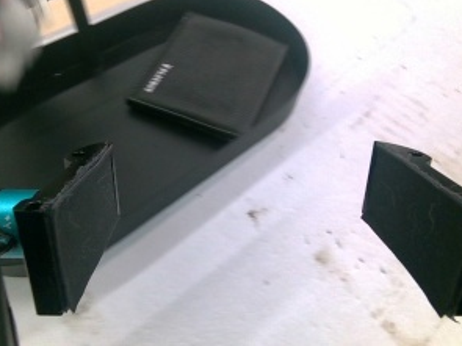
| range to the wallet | 27 cm |
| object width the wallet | 9 cm |
